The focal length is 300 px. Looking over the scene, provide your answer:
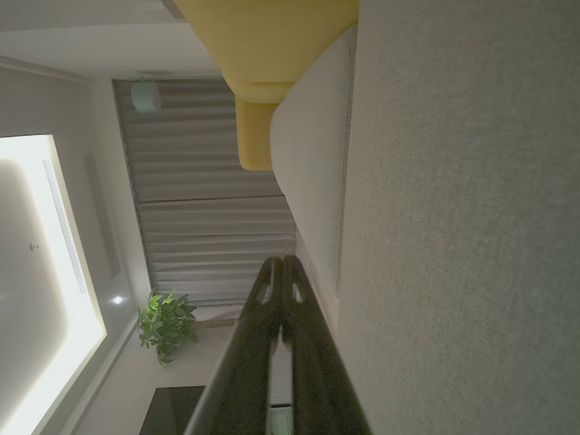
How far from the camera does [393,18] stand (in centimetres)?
25.3

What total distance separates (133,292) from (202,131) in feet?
7.803

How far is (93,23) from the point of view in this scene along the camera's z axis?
1.549 metres

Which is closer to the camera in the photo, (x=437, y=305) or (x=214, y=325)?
(x=437, y=305)

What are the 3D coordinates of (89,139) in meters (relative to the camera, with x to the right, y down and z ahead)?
(-2.241, -0.871, 3.281)

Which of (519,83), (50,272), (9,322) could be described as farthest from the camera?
(50,272)

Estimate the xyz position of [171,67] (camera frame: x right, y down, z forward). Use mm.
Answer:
(-1116, -1409, 2856)

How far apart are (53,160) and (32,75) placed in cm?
74.7

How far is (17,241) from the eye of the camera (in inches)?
84.40

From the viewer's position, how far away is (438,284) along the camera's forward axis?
0.185 meters

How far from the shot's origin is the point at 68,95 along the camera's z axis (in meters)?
2.960

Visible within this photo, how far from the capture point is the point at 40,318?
230.1 centimetres

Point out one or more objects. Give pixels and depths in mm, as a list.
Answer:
- pleated curtain [206,200]: 3882 mm
- potted plant [166,322]: 3293 mm

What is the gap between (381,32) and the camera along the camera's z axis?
279 millimetres

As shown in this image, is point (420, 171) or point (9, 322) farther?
point (9, 322)

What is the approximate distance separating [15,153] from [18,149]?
0.045 meters

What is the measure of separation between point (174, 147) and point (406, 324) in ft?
12.784

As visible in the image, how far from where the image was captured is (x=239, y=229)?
4023 millimetres
